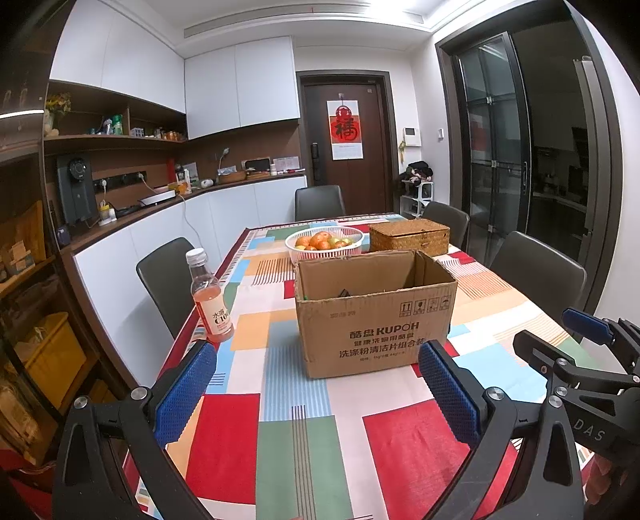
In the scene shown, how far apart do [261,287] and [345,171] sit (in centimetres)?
216.0

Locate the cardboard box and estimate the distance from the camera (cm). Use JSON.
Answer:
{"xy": [374, 315], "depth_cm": 31.9}

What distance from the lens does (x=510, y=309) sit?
0.448 meters

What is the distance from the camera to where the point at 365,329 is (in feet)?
1.076

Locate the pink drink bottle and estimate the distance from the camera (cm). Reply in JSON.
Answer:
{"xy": [207, 296], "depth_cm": 43.9}

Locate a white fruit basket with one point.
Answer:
(323, 241)

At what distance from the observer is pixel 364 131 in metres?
2.294

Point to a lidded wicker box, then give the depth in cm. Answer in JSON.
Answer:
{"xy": [410, 237], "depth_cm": 71.1}

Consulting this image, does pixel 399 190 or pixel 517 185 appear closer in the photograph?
pixel 517 185

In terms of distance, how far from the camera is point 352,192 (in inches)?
101.36

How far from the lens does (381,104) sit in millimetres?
2151

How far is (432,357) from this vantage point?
0.318 ft

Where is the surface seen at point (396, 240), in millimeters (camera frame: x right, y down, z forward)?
(236, -94, 702)

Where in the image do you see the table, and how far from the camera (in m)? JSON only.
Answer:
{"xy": [288, 448], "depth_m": 0.263}

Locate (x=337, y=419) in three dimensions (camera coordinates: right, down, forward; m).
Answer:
(0.028, 0.206, 0.301)

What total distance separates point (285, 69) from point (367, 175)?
4.684 ft

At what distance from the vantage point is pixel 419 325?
332 millimetres

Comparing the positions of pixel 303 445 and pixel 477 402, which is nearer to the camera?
pixel 477 402

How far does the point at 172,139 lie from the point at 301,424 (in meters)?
2.358

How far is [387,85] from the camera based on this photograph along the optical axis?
75.79 inches

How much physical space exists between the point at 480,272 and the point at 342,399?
0.577 m

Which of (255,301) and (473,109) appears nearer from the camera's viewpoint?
(255,301)
